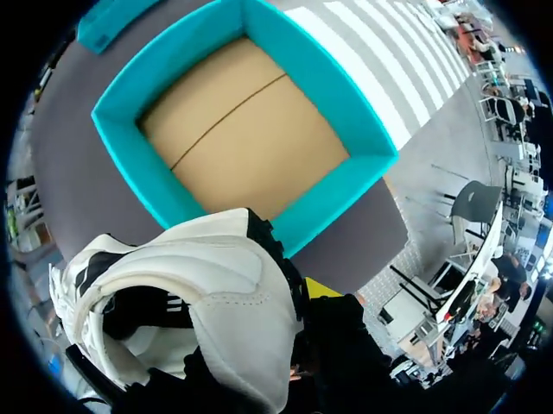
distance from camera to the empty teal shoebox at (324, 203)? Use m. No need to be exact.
0.26 m
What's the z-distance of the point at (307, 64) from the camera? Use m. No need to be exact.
0.20 m
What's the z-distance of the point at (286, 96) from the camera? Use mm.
288 mm
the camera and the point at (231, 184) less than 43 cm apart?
yes
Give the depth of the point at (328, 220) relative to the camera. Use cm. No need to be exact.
22 cm
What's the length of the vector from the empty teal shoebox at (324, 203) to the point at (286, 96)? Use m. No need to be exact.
0.21 m
